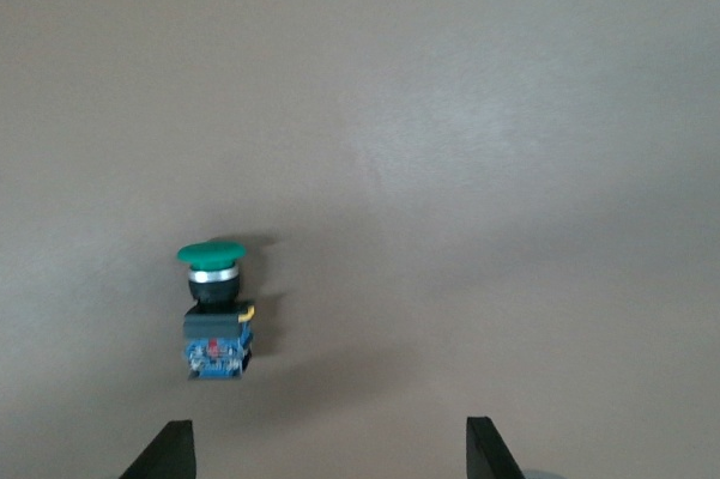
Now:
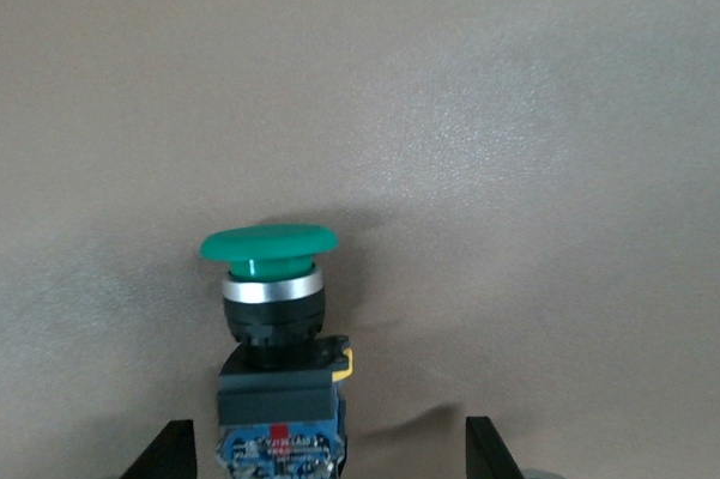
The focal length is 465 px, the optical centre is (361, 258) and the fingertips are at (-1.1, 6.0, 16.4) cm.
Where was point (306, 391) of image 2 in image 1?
[226, 324]
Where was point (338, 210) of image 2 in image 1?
[249, 234]
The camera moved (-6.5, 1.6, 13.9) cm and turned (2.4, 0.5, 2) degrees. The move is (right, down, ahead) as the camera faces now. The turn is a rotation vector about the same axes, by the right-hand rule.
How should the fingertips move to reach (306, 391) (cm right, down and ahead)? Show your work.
Match in image 1: (226, 324)
Lens distortion: small
With the camera's turn undone = (226, 324) rotated by (-2.4, -0.5, -2) degrees = (223, 349)
Disparity in x = 223 - 306 = -83 px
Pixels from centre = 223 - 361 = -138 px
Depth = (focal length · move right - pixels from centre · move ahead) / disparity = (465 · (-6.5) - (-138) · 13.9) / (-83) = (-3022.5 - (-1918.2)) / (-83) = -1104.3 / (-83) = 13.3 cm
Right of the camera = (x - centre x) · depth / focal length = (306 - 361) · 13.3 / 465 = -1.6 cm
Down from the camera = (y - centre y) · depth / focal length = (391 - 258) · 13.3 / 465 = 3.8 cm
From the fingertips = (right, down, depth) - fingertips = (-1.6, 3.8, 13.3) - (-1.1, 6.0, 16.4) = (-0.5, -2.2, -3.1) cm
Between the fingers? no
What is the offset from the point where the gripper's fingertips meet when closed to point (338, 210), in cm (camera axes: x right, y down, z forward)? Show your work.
Match in image 1: (249, 234)
Lens distortion: small
With the camera's turn undone = (249, 234) rotated by (-2.4, -0.5, -2) degrees = (244, 257)
Disparity in x = 244 - 338 = -94 px
Pixels from centre = 244 - 361 = -117 px
Depth = (focal length · move right - pixels from centre · move ahead) / disparity = (465 · (-6.5) - (-117) · 13.9) / (-94) = (-3022.5 - (-1626.3)) / (-94) = -1396.2 / (-94) = 14.9 cm
Right of the camera = (x - centre x) · depth / focal length = (338 - 361) · 14.9 / 465 = -0.7 cm
Down from the camera = (y - centre y) · depth / focal length = (210 - 258) · 14.9 / 465 = -1.5 cm
From the fingertips = (right, down, depth) - fingertips = (-0.7, -1.5, 14.9) - (-1.1, 6.0, 16.4) = (0.4, -7.5, -1.5) cm
Between the fingers? no
